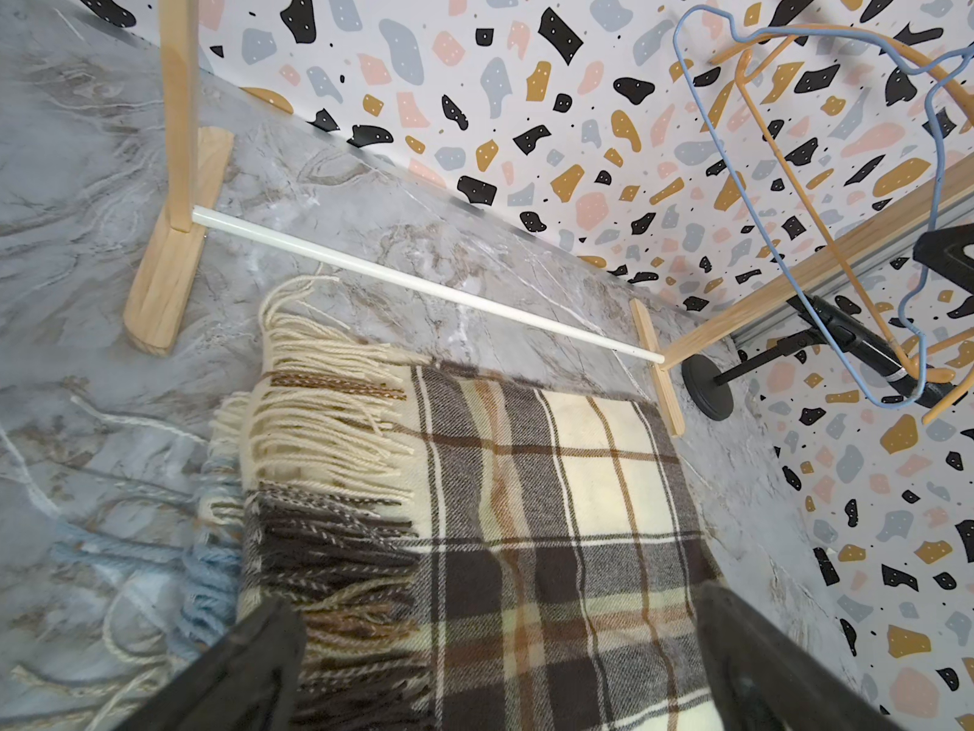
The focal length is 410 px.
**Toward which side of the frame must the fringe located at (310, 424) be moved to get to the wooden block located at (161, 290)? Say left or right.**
left

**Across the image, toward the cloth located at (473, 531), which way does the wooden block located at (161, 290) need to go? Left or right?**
right

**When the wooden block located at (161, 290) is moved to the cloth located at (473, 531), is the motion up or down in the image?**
down

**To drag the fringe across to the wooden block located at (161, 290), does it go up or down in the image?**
up

